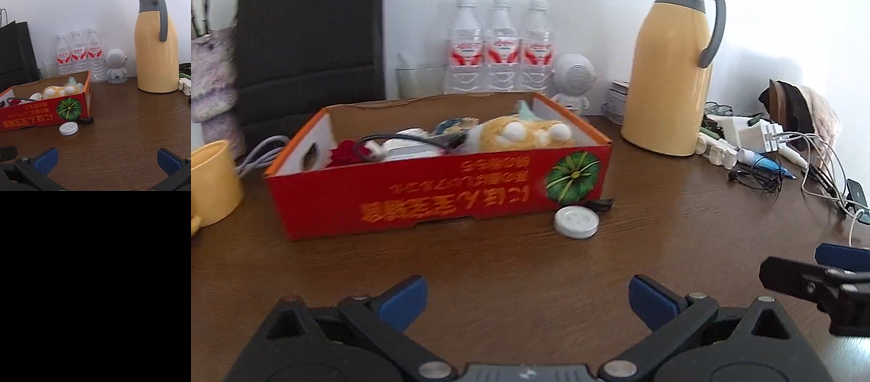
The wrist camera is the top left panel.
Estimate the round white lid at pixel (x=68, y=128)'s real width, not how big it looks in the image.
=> 4.2 cm
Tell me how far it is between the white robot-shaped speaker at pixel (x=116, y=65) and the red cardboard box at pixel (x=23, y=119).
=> 37.8 cm
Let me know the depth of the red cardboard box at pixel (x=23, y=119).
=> 34.1 cm
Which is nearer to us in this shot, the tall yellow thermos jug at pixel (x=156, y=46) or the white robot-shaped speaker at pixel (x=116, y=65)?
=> the tall yellow thermos jug
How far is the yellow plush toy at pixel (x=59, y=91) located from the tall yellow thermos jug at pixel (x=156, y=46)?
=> 28.6 cm
